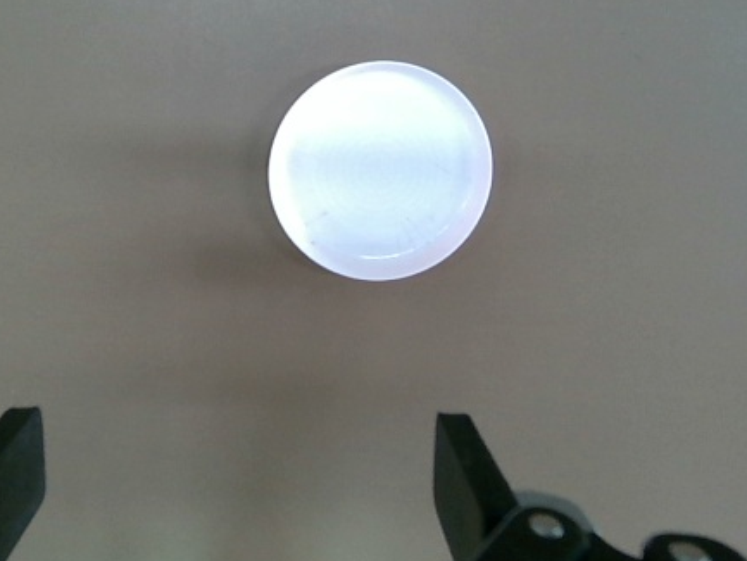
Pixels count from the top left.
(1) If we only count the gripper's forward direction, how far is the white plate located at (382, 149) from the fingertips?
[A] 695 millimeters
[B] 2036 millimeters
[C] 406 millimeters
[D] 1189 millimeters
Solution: C
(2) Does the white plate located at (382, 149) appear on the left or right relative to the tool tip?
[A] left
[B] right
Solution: B
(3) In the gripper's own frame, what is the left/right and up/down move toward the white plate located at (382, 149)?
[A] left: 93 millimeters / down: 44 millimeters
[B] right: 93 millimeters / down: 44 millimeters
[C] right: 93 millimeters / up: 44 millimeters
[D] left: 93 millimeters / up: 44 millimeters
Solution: C
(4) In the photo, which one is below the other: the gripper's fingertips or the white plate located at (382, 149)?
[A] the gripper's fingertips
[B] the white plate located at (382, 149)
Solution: A
